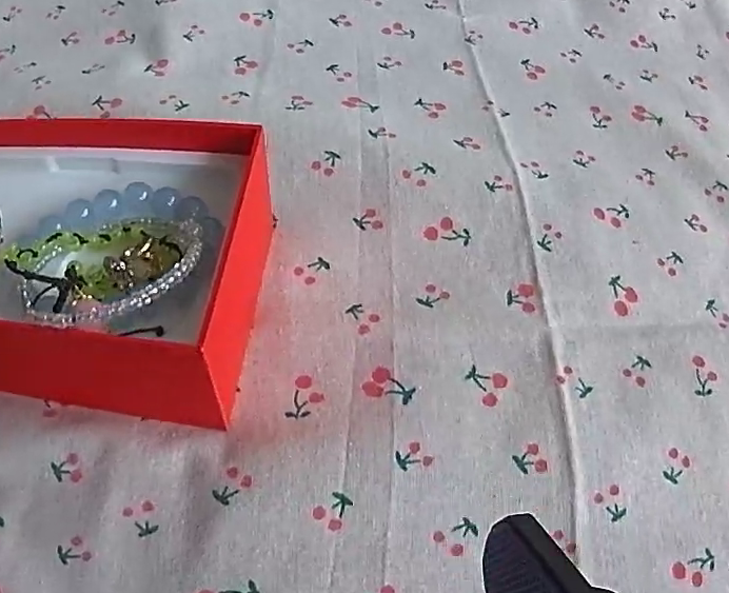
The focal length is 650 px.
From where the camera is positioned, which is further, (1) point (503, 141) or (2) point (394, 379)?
(1) point (503, 141)

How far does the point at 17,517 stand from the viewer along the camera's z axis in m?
0.186

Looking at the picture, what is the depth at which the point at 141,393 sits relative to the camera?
0.195 m

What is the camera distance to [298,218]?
26.7 cm

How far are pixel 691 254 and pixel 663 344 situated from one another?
0.055 meters

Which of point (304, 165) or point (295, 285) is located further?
point (304, 165)

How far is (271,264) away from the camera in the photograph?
0.837 ft

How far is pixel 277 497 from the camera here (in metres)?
0.196

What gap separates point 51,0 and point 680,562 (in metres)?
0.436

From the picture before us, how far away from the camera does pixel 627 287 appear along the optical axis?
255 millimetres

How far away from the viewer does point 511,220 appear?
26.8 centimetres

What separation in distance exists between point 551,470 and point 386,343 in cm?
7.4

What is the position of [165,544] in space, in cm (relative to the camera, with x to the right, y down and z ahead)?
(-6.0, 7.8, 18.6)

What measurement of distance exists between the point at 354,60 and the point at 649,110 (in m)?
0.163

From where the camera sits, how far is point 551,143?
303 mm

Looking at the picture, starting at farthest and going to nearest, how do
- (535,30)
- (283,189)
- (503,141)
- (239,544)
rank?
(535,30)
(503,141)
(283,189)
(239,544)

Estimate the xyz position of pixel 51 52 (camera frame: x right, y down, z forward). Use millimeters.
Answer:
(-173, -145, 323)

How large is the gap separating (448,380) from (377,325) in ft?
0.109

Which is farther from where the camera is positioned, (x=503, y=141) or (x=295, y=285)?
(x=503, y=141)

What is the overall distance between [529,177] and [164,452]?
19.3 cm

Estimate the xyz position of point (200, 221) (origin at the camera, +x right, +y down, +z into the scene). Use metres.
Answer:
(-0.054, -0.025, 0.212)

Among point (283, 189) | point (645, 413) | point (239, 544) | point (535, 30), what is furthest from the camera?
point (535, 30)

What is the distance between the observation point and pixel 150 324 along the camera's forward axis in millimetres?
194
